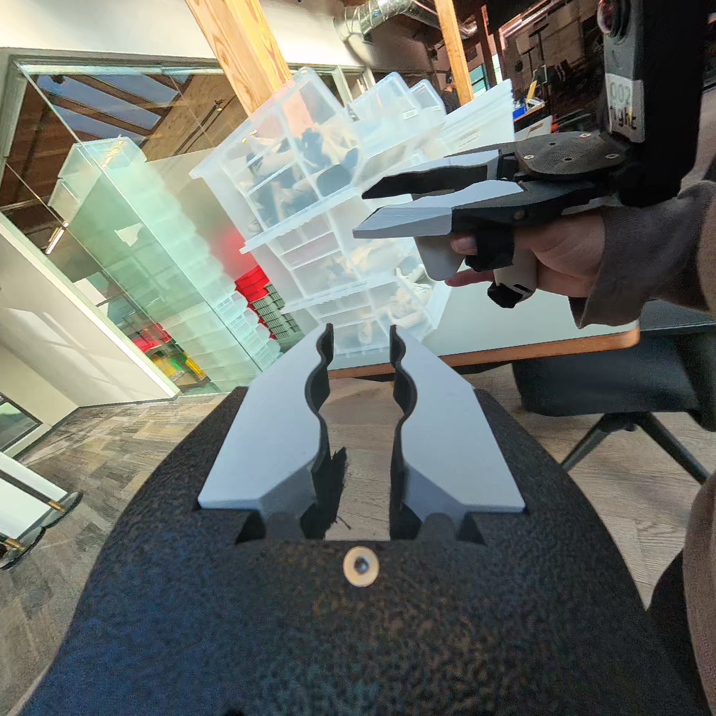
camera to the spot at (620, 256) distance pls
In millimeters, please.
Its depth is about 192 millimeters.
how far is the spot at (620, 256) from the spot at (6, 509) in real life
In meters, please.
I get 4.110 meters.
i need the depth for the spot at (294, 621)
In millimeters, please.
Maybe 44 millimeters.
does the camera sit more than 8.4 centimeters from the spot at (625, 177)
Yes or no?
yes
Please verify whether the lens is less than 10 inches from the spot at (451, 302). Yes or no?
no
